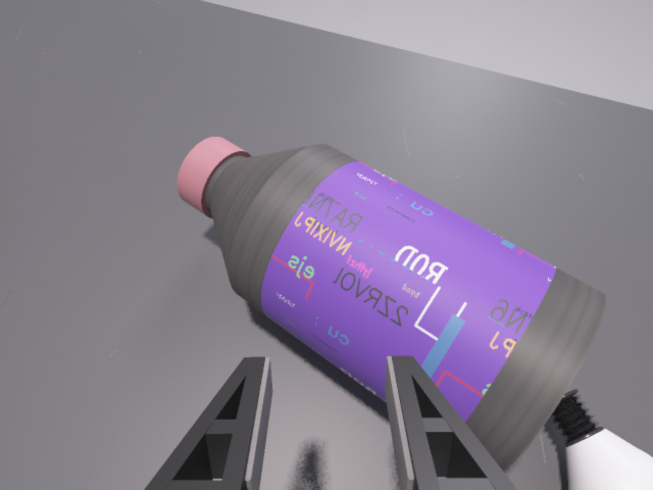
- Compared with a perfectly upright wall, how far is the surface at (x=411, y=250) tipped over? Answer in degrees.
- 86 deg
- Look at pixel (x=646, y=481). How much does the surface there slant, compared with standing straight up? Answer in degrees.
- 79 deg
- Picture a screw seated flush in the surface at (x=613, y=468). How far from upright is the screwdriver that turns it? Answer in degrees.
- 35 deg
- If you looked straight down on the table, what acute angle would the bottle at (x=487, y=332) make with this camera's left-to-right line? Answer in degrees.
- 37 deg
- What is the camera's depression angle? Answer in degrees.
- 59 deg
